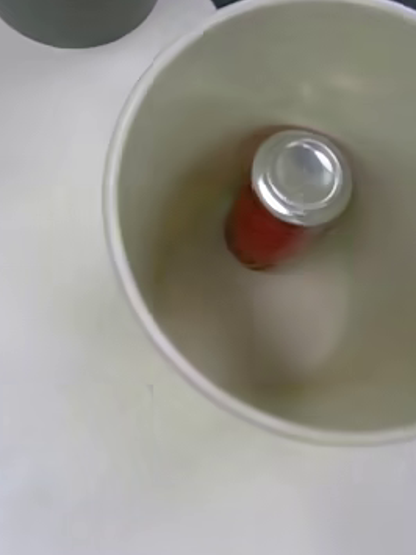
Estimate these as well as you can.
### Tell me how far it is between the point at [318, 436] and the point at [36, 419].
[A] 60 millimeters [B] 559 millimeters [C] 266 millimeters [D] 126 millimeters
[C] 266 millimeters

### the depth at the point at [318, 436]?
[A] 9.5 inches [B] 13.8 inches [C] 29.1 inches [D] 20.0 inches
[A] 9.5 inches

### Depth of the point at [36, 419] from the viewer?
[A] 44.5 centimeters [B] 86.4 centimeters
[A] 44.5 centimeters

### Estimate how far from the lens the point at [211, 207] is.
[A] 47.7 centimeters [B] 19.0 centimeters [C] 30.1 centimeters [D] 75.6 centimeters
[A] 47.7 centimeters

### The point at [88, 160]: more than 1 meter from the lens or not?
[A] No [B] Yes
[A] No

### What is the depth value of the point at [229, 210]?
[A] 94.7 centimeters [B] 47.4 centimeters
[B] 47.4 centimeters

